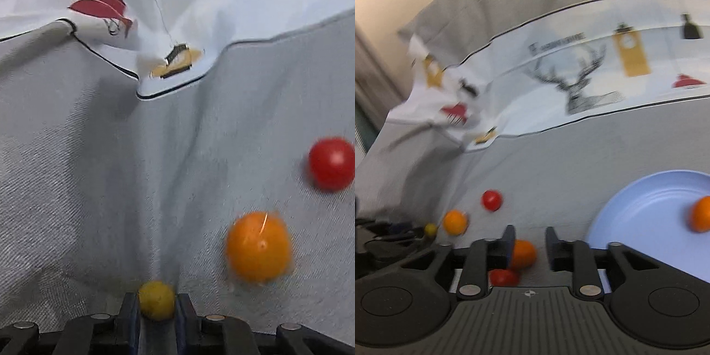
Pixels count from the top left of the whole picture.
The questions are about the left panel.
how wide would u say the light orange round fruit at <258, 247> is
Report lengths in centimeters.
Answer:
3.7 cm
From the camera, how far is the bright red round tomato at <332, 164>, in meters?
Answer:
0.186 m
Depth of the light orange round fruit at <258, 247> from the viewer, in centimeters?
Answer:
17.8 cm
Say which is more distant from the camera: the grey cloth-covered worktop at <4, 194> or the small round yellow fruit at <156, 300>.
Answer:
the small round yellow fruit
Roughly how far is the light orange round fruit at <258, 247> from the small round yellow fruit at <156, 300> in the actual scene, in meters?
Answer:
0.076 m
